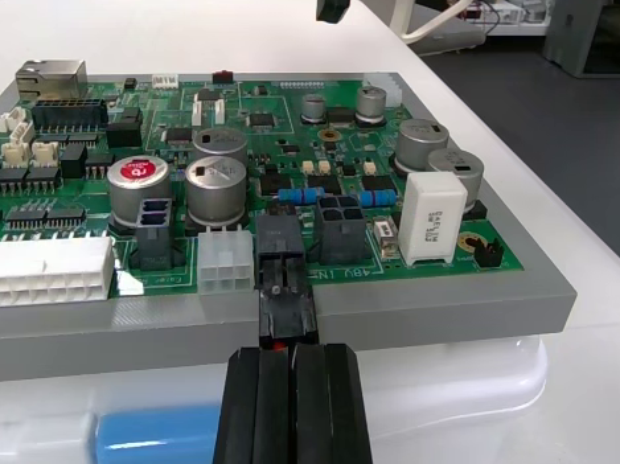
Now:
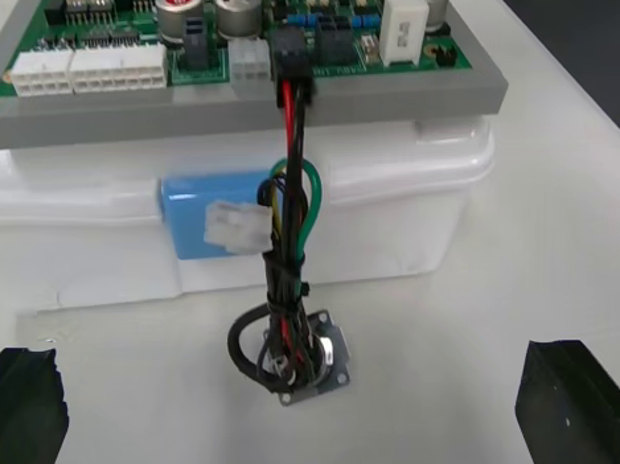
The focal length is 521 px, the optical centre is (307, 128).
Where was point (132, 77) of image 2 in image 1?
[59, 285]
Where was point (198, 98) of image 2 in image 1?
[150, 320]
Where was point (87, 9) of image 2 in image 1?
[24, 177]
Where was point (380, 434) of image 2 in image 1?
out of view
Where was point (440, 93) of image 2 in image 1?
[488, 308]
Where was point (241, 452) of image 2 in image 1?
out of view
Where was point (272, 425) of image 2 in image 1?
out of view
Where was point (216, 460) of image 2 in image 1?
out of view
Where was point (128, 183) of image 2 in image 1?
[49, 423]
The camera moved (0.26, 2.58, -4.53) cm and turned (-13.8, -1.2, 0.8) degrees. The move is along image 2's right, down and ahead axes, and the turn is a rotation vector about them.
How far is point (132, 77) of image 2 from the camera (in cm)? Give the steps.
Same point in image 1: (59, 285)
Lens distortion: small
With the camera's turn undone = (59, 285) rotated by (13.8, 1.2, -0.8) degrees = (84, 157)
Disparity in y = 157 - 77 = 80 px
Pixels from centre = 157 - 128 = 29 px
Depth = (focal length × move down - pixels from centre × move ahead) / disparity = (521 × 2.58 - 29 × (-4.53)) / 80 = (1344.18 - (-131.37)) / 80 = 1475.55 / 80 = 18.4 cm
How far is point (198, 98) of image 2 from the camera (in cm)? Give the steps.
Same point in image 1: (150, 320)
Lens distortion: small
With the camera's turn undone = (150, 320) rotated by (13.8, 1.2, -0.8) degrees = (172, 188)
Disparity in y = 188 - 98 = 90 px
Pixels from centre = 188 - 128 = 60 px
Depth = (focal length × move down - pixels from centre × move ahead) / disparity = (521 × 2.58 - 60 × (-4.53)) / 90 = (1344.18 - (-271.8)) / 90 = 1615.98 / 90 = 18.0 cm
